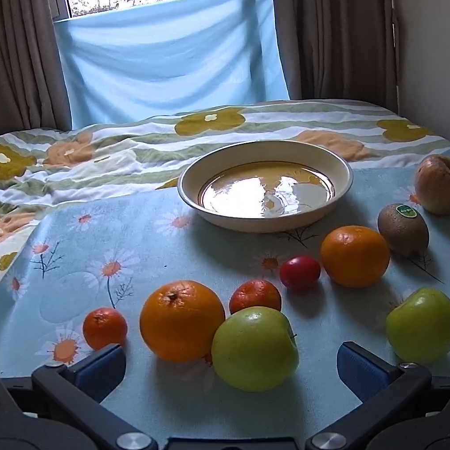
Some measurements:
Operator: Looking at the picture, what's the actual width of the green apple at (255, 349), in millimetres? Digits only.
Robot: 51
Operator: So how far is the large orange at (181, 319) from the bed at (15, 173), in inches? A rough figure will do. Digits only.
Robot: 46
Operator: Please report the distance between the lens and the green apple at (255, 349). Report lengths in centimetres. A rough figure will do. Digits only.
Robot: 19
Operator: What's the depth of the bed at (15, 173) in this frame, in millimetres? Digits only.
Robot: 1004
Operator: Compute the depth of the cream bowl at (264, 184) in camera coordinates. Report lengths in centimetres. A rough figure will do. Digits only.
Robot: 40
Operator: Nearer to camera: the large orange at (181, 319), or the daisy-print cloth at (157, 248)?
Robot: large orange
